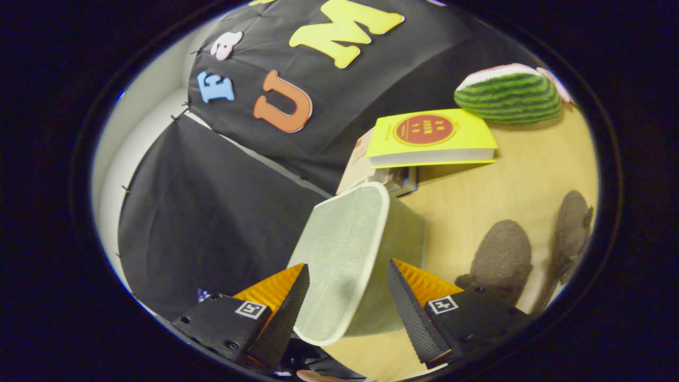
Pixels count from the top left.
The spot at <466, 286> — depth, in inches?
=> 6 in
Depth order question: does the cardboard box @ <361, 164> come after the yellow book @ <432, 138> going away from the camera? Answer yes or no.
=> yes
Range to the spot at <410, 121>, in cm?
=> 37 cm
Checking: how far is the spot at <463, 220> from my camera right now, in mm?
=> 239 mm
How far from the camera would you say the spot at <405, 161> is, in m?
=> 0.33 m
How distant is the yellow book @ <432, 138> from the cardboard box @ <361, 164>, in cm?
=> 21 cm
